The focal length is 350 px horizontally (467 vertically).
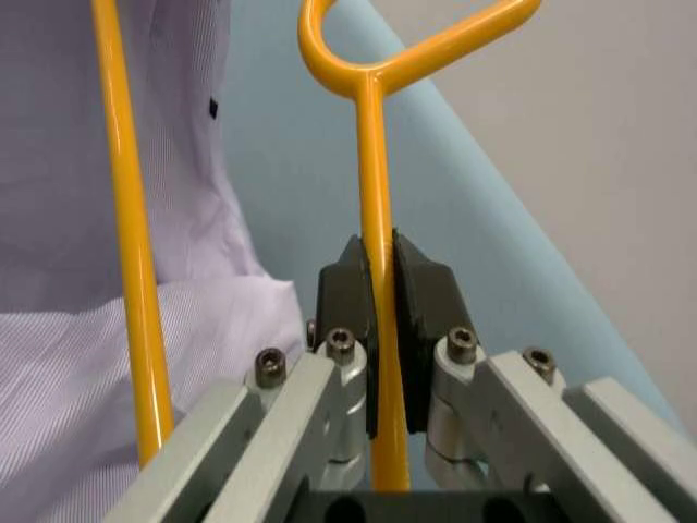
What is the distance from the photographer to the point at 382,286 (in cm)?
12.2

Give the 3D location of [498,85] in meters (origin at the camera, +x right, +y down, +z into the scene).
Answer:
(0.236, -0.206, 0.540)

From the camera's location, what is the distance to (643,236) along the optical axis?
0.472 m

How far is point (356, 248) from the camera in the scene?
0.408ft

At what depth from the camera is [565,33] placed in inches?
19.54

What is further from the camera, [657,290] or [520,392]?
[657,290]

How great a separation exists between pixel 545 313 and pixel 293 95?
0.435 m

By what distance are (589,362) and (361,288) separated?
1.461 feet

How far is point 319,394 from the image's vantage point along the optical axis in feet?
0.230

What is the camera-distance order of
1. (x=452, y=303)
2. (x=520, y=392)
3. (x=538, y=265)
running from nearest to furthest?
(x=520, y=392) < (x=452, y=303) < (x=538, y=265)

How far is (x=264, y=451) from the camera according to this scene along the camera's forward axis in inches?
2.38

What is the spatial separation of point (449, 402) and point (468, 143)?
1.554 feet

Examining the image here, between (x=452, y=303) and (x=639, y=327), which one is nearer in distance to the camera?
(x=452, y=303)

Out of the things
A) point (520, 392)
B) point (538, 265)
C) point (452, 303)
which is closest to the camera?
point (520, 392)

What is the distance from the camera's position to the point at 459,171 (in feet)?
1.570

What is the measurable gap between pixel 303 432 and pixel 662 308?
1.948 ft

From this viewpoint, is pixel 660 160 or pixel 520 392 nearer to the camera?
pixel 520 392

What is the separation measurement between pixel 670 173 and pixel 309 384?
588 millimetres

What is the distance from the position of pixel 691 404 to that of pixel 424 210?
39.9 cm

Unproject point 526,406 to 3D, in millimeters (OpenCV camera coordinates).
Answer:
(33, 19, 63)

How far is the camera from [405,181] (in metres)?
0.498

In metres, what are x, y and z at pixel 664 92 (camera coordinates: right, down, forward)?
(0.415, -0.167, 0.453)

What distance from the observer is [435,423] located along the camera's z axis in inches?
3.57
